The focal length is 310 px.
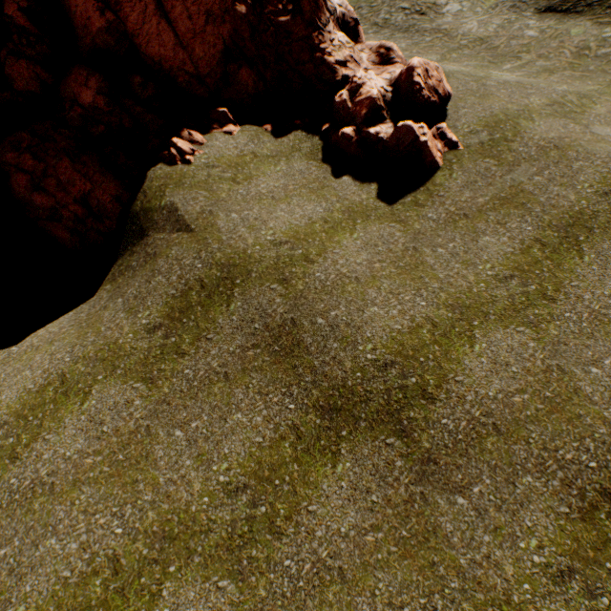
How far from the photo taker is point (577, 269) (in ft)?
18.9

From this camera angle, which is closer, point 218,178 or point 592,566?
point 592,566

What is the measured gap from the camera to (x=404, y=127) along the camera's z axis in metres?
6.96

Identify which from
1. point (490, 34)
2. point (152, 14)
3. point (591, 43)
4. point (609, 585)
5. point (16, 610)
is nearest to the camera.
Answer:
point (609, 585)

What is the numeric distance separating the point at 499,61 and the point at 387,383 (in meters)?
23.2

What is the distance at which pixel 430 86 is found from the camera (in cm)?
753

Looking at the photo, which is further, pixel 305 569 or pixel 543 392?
pixel 543 392

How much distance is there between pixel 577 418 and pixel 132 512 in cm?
675

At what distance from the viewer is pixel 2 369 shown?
610cm

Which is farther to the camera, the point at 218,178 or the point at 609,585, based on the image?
the point at 218,178

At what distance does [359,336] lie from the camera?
534cm

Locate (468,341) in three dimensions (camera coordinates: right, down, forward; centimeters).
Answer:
(280, 61, 525)

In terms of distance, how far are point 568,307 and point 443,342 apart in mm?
2372

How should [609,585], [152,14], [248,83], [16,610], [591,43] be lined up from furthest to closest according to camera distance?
[591,43] → [248,83] → [152,14] → [16,610] → [609,585]

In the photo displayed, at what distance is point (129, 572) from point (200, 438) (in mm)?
1818

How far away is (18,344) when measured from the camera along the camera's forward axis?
6684mm

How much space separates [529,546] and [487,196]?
6397mm

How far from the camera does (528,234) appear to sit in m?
6.29

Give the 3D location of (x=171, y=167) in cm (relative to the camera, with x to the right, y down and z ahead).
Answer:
(-340, -349, 774)

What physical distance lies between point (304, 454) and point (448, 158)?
7455 millimetres

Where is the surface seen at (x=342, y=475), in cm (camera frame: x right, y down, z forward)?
(56, 259, 464)

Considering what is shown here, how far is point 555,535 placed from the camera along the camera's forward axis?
4062mm

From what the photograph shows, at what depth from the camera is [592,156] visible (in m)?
6.98
